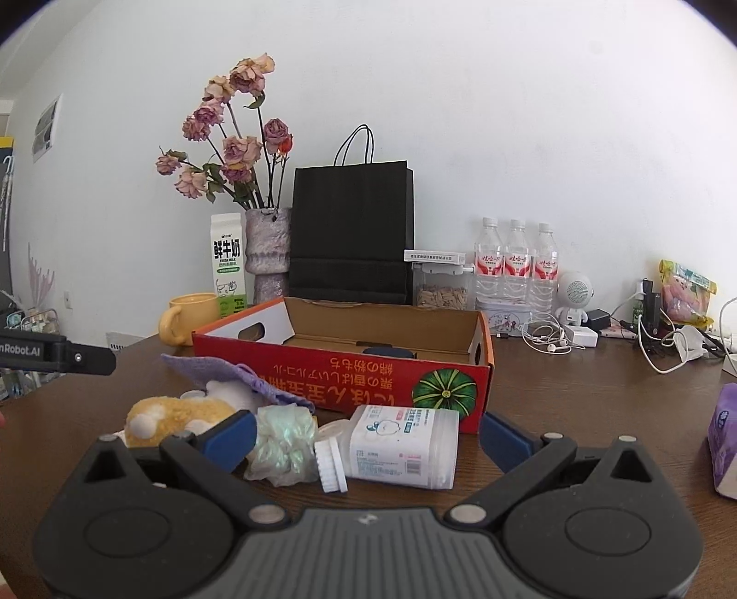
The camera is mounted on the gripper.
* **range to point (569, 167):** 60.5 cm
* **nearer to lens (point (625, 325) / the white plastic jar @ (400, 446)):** the white plastic jar @ (400, 446)
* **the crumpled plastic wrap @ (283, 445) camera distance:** 21.9 cm
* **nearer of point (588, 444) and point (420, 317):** point (588, 444)
